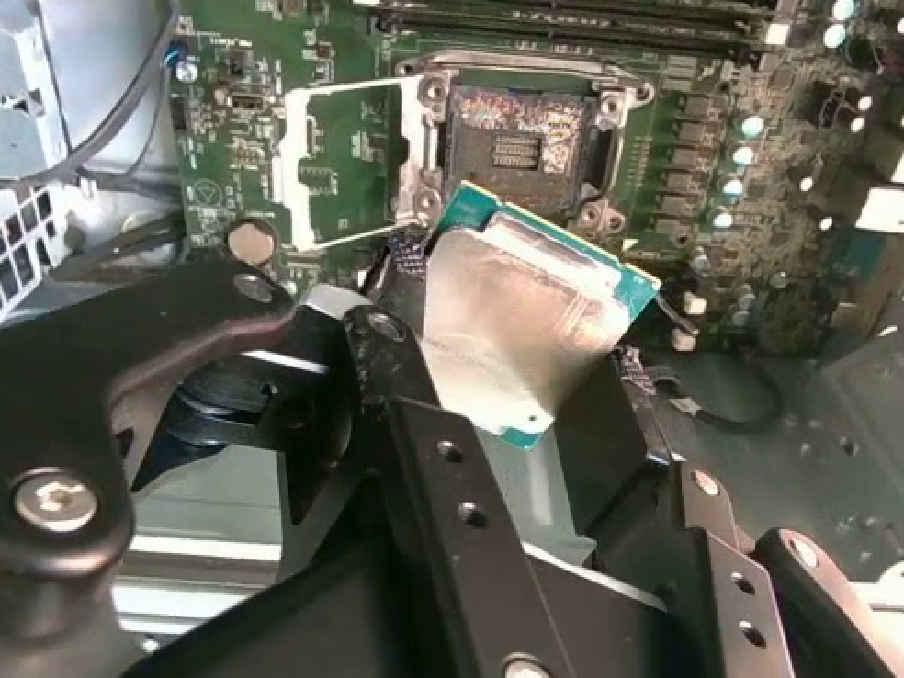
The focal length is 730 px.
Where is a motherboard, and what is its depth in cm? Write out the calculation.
Location: (671, 94)
Opposite edges: (179, 146), (864, 146)
Apparent size = 864 - 179 = 685 px
True size: about 28.5 cm
Depth = focal length * true size / apparent size = 730 * 28.5 / 685 = 30.4 cm
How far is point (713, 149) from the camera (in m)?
0.301
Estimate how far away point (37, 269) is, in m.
0.320
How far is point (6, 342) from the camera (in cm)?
7.3
